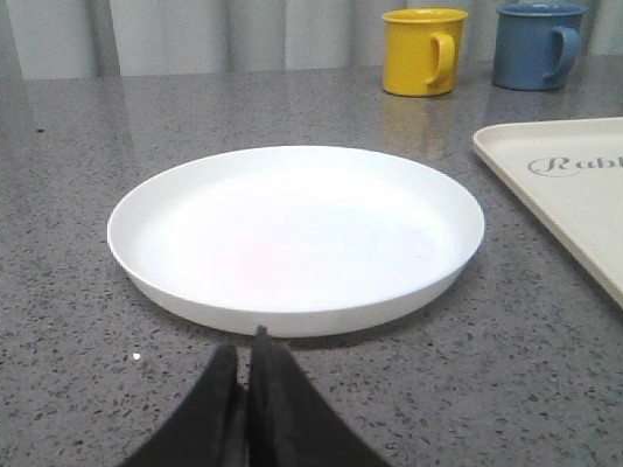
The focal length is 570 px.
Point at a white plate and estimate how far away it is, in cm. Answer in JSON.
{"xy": [296, 234], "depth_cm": 30.7}
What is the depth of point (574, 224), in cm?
30.0
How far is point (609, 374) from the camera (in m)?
0.204
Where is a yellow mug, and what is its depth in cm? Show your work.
Position in the image: (425, 49)
Edges: (385, 51), (457, 51)
Span in pixels = 457 - 385 = 72 px
Real span ≈ 6.8 cm
Depth = focal length × real span / span in pixels = 570 × 6.8 / 72 = 53.8 cm
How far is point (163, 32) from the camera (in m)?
0.664
